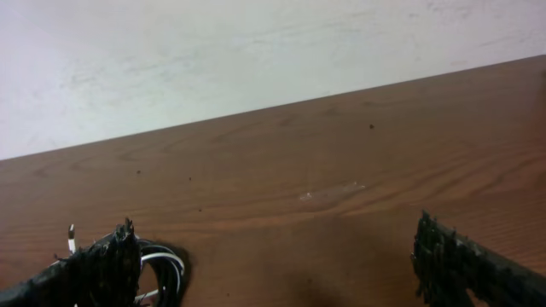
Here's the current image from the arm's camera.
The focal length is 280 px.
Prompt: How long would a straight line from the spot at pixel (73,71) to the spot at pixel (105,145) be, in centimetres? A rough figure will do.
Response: 17 cm

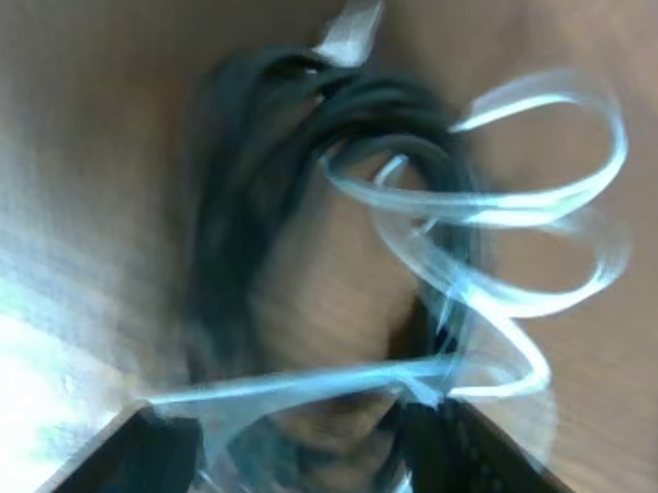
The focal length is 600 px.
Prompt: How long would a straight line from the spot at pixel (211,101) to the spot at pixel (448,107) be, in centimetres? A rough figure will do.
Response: 9 cm

